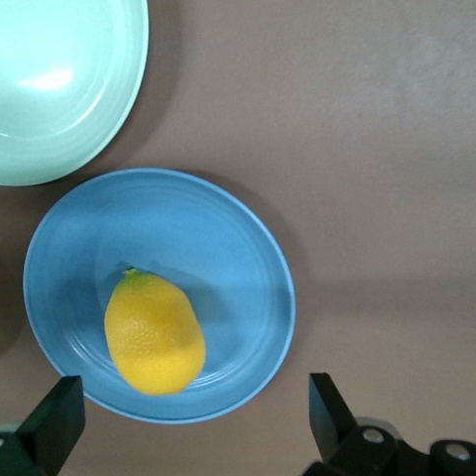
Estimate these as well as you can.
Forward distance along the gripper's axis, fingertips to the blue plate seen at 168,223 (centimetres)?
11.2 cm
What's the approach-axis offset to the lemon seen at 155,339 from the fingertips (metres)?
0.072 m
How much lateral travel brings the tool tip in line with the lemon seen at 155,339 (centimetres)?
left: 3.0 cm
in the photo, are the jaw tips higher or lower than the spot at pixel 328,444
higher
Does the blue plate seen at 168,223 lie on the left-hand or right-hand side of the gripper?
left
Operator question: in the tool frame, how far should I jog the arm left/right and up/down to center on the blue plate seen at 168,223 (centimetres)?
left: 2.6 cm and up: 5.8 cm
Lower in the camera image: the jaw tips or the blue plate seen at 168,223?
the jaw tips
